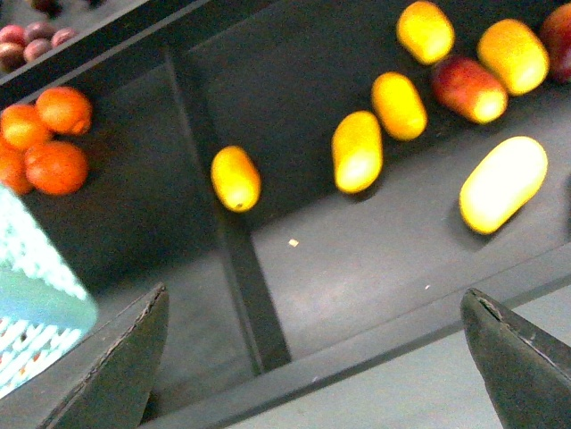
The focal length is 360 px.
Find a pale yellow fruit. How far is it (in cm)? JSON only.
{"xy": [503, 182], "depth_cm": 38.7}
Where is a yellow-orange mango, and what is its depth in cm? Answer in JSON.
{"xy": [235, 179], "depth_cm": 51.3}
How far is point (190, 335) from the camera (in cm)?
47.2
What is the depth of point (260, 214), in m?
0.525
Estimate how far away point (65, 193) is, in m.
0.662
